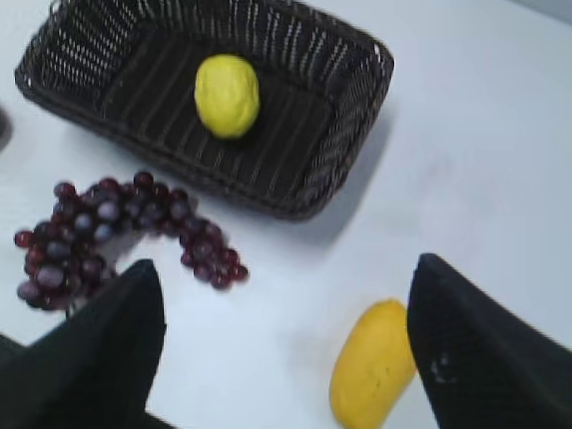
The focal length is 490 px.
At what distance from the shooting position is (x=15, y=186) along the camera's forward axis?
0.480 meters

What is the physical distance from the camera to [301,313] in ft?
1.440

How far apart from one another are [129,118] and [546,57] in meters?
0.419

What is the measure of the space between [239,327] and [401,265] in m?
0.156

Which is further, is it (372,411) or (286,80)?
(286,80)

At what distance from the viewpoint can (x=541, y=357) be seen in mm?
76

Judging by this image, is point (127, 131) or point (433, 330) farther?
point (127, 131)

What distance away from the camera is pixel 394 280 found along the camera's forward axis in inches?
17.39

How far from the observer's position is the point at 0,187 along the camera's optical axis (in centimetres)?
48.1

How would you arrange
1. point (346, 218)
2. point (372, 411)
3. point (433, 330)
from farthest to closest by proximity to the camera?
point (346, 218)
point (372, 411)
point (433, 330)

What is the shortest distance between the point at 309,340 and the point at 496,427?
36.5cm

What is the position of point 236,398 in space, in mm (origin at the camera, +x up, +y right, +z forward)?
(-157, -42, 427)

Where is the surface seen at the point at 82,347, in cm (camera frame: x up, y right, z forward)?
(-2.2, -3.4, 8.3)

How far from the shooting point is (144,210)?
429 mm

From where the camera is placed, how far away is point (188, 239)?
43.9 centimetres

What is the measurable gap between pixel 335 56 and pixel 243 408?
31.7 centimetres

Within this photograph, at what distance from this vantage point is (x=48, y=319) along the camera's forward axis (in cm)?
44.9

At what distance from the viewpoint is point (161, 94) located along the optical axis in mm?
486

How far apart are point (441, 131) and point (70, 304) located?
1.196 feet

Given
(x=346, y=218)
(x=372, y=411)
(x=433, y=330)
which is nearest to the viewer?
(x=433, y=330)

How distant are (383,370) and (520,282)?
15.6cm

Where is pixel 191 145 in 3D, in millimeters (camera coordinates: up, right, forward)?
(67, -92, 473)
